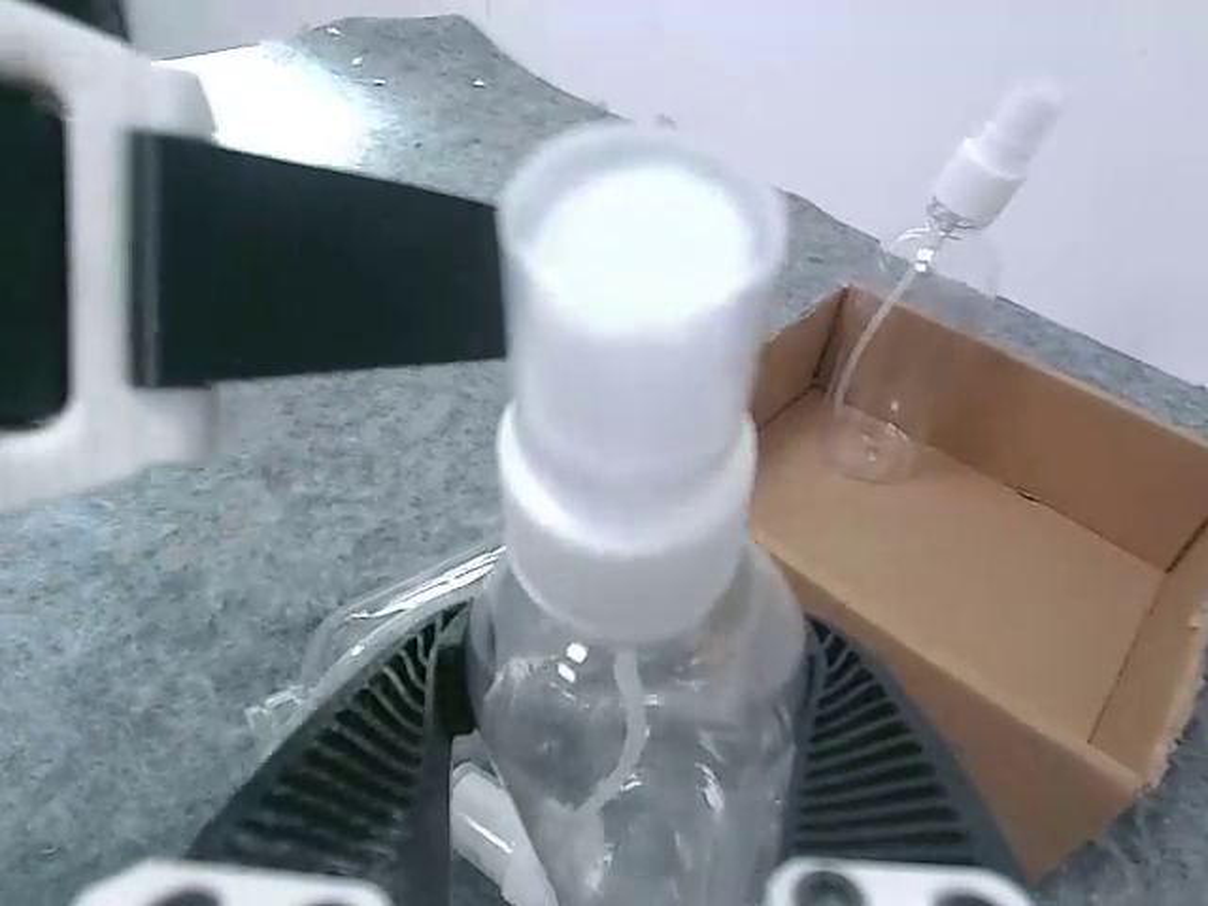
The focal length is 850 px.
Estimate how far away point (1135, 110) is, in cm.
38.1
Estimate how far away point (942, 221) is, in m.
0.27
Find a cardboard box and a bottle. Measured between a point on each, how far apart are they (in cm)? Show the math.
Cardboard box: at (1025, 580), depth ≈ 29.8 cm
Bottle: at (888, 397), depth ≈ 31.1 cm
Difference across the image ≈ 7.8 cm
Depth difference = 31.1 − 29.8 = 1.3 cm
Straight-line distance = √(difference across the image² + depth difference²) = √(7.8² + 1.3²) = 7.9 cm
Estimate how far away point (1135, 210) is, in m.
0.40
